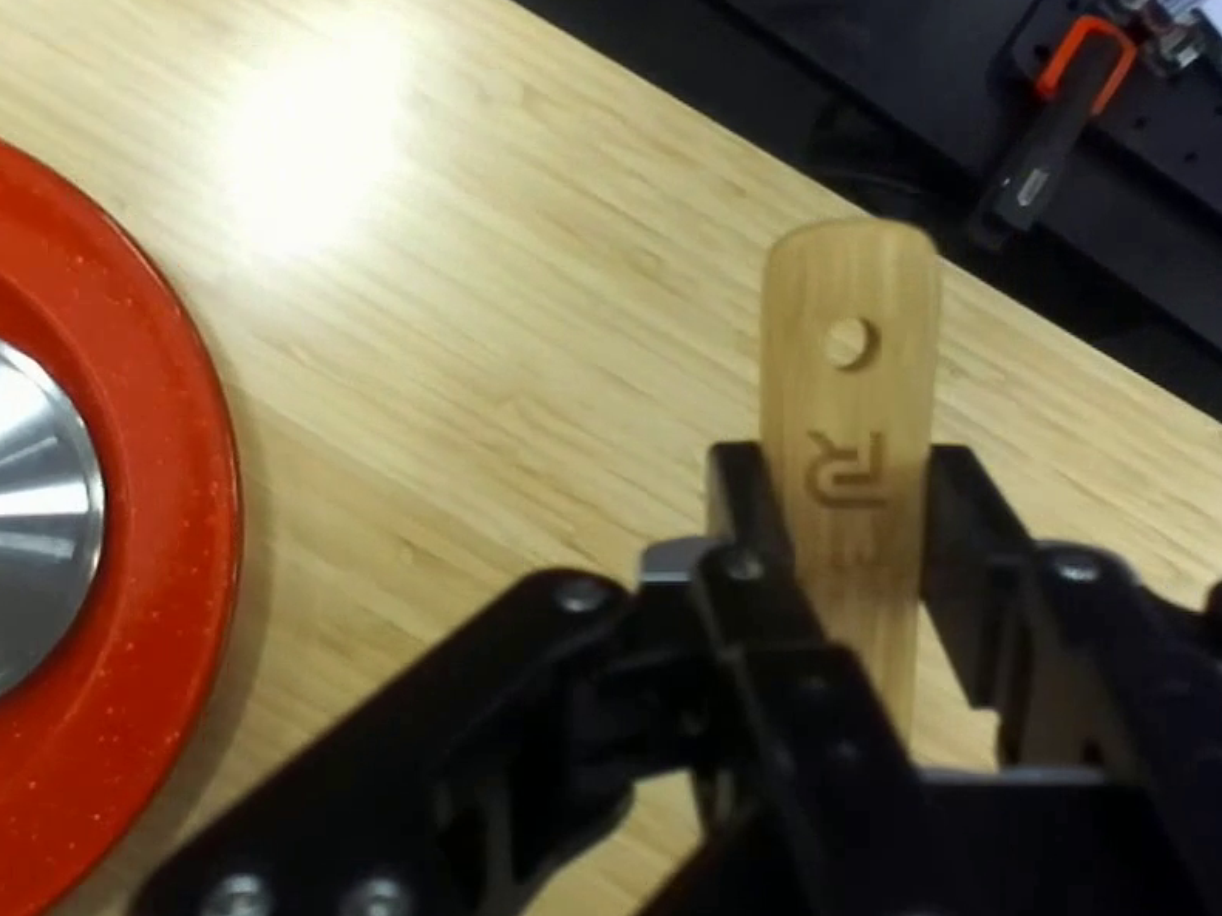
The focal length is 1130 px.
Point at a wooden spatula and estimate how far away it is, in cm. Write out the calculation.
Position in the image: (850, 272)
Endpoints: (770, 472), (925, 479)
Apparent span = sqrt((925 - 770)**2 + (479 - 472)**2) = 155 px
True span ~ 2.2 cm
Depth = focal length * true span / apparent span = 1130 * 2.2 / 155 = 16.0 cm
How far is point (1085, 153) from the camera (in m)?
0.49
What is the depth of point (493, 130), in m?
0.37
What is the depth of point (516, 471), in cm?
35.7
